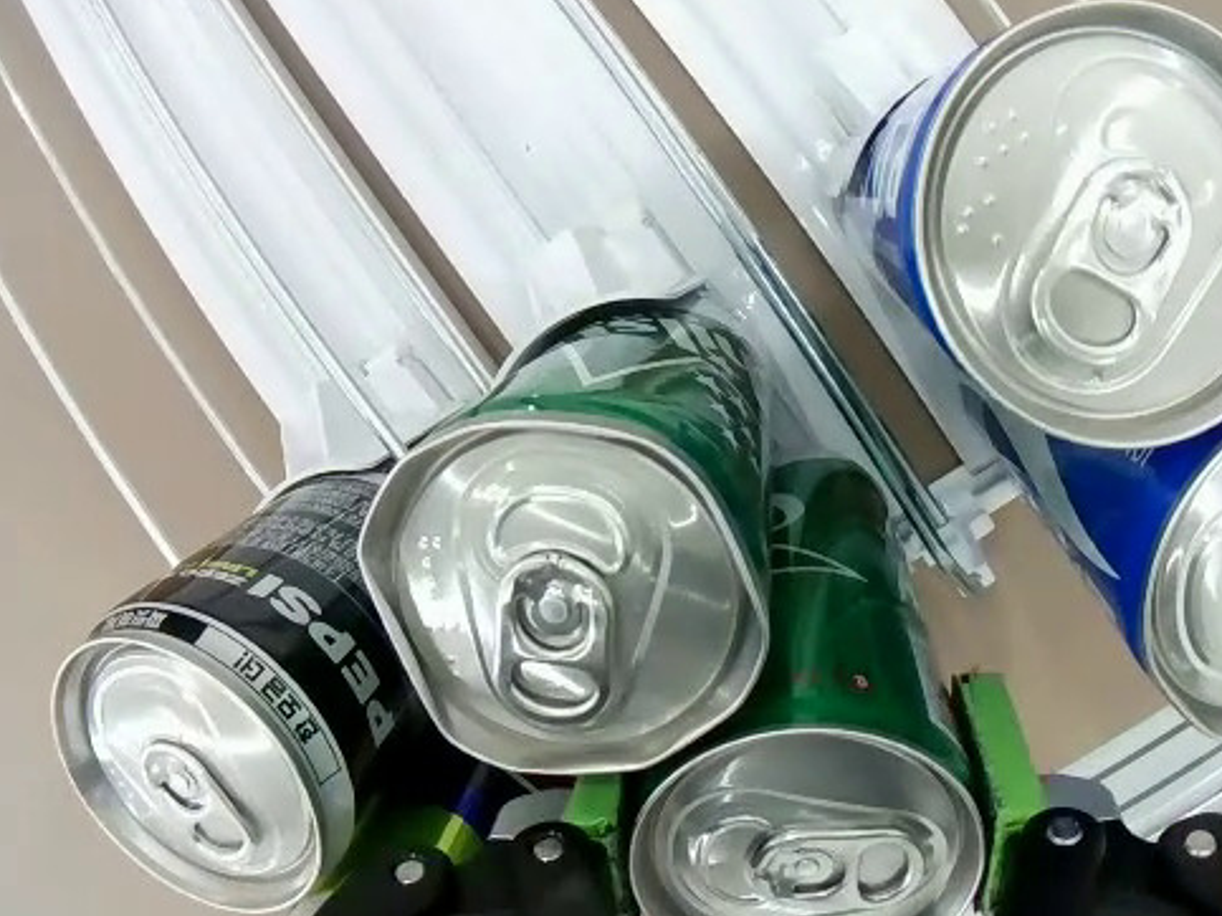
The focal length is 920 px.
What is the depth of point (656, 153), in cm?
22.5
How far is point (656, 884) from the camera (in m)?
0.115
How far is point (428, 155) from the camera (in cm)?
23.1
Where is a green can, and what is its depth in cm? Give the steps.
Pixel: (567, 542)
Endpoints: (365, 532), (762, 532)
Size in pixels = 762 − 365 = 397 px
Actual size ≈ 5.0 cm
Distance from the camera = focal length × actual size ÷ size in pixels = 920 × 5.0 ÷ 397 = 11.6 cm
